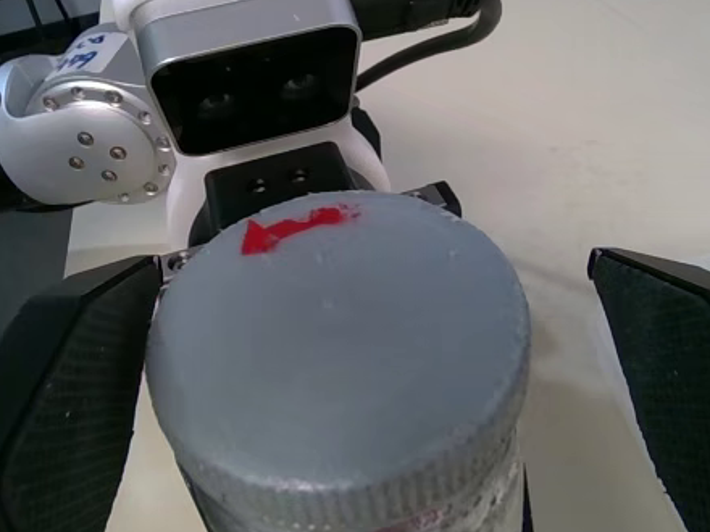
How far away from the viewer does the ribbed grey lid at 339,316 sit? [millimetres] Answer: 80 mm
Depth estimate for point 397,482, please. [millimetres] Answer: 66 mm
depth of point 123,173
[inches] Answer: 8.9 in
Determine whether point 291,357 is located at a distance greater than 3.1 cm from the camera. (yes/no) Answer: yes
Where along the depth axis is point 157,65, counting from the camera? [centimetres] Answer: 10.7 cm
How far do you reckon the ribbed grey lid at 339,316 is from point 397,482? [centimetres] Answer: 2.1 cm
